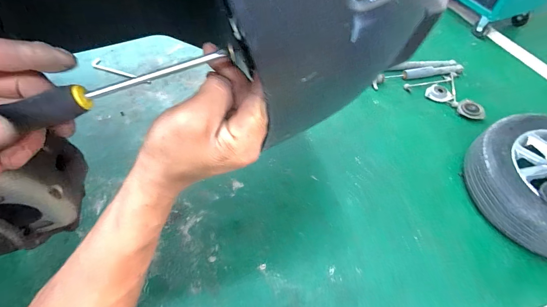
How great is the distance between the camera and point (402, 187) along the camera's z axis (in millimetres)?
1290

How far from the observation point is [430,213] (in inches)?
47.23

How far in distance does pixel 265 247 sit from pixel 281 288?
0.167 m

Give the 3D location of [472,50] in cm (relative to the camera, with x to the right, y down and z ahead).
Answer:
(142.0, -73.7, 190.1)

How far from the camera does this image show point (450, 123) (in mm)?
1496

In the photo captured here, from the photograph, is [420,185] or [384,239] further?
[420,185]

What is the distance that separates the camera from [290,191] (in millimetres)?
1302

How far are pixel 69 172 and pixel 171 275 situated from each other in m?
0.862

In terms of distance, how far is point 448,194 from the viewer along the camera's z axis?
4.082ft

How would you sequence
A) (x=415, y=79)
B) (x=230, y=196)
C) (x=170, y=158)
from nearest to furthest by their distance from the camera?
(x=170, y=158) → (x=230, y=196) → (x=415, y=79)

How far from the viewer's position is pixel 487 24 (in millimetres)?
1886

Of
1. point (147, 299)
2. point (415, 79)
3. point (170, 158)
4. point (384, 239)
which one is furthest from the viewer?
point (415, 79)

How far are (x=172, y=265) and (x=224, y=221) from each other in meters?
0.270

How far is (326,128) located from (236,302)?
0.928m

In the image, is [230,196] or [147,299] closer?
[147,299]

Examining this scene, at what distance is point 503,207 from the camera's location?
105.1cm

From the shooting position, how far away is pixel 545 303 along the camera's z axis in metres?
1.039

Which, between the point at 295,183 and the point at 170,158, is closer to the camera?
the point at 170,158

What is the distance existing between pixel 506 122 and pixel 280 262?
122.4 centimetres

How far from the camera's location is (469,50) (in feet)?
6.216

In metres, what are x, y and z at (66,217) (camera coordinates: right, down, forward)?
(-0.251, 0.078, 0.323)

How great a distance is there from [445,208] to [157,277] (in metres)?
1.261

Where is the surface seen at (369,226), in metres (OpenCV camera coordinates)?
(0.425, 0.323, 1.176)
